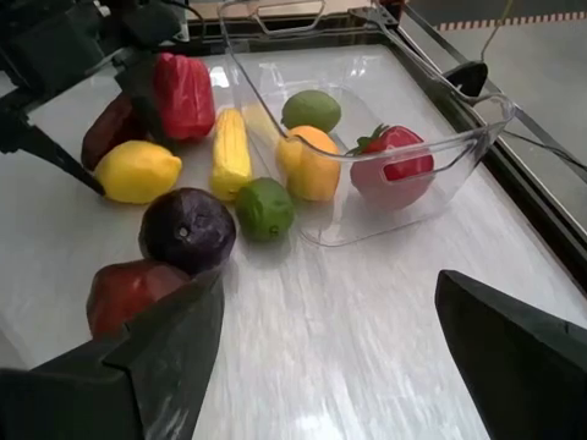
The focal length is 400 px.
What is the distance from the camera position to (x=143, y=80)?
0.314 m

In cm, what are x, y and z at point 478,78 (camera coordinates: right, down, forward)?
(23.2, -17.7, 49.9)

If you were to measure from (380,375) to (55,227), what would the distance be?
0.936ft

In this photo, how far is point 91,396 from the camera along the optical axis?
0.169 ft

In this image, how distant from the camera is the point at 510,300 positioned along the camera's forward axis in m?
0.085

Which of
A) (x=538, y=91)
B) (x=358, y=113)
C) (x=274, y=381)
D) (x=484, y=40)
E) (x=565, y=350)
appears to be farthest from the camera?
(x=484, y=40)

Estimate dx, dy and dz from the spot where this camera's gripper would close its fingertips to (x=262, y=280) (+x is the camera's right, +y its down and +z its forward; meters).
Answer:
(-0.034, 0.028, 0.201)

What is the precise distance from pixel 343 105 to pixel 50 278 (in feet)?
1.152

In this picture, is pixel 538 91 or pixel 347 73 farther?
pixel 538 91

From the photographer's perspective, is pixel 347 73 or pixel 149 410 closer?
pixel 149 410

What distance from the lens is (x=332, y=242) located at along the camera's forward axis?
1.107 feet

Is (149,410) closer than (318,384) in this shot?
Yes

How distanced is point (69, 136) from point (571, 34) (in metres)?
3.541

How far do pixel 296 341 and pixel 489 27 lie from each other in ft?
10.912

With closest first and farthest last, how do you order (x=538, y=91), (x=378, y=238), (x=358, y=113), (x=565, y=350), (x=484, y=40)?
(x=565, y=350), (x=378, y=238), (x=358, y=113), (x=538, y=91), (x=484, y=40)

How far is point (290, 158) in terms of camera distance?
0.342 metres

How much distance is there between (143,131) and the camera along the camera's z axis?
1.248ft

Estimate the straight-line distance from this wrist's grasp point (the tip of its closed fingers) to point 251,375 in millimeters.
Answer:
178

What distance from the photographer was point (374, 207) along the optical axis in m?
0.320

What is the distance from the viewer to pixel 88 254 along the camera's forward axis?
0.317 meters

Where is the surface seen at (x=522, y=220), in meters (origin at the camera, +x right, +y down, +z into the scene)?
(0.212, 0.001, 0.367)

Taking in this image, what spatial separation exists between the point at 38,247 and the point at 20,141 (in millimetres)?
94

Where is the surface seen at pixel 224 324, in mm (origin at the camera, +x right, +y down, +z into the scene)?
(-49, 75, 284)

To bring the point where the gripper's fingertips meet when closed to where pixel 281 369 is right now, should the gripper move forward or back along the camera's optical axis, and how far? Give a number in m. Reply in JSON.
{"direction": "forward", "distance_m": 0.156}

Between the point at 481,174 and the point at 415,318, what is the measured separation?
19.3 cm

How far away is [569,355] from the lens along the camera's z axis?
0.203 ft

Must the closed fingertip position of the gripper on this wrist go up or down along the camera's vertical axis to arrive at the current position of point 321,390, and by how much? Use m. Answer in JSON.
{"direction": "down", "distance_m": 0.091}
